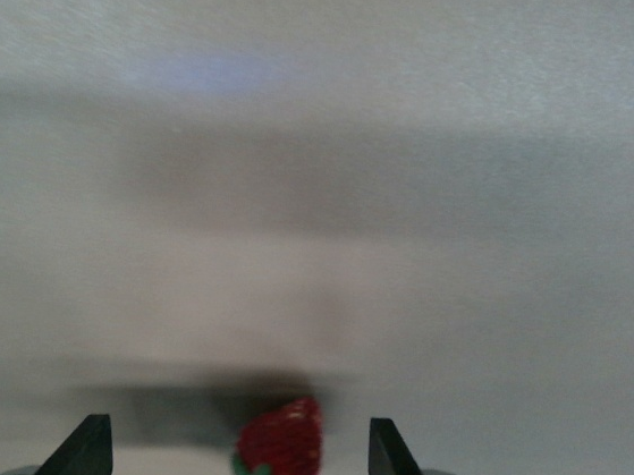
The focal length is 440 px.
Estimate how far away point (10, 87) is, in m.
0.118
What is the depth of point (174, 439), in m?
0.164
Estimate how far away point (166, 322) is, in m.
0.146
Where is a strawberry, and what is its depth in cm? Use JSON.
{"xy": [277, 458], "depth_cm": 14.0}
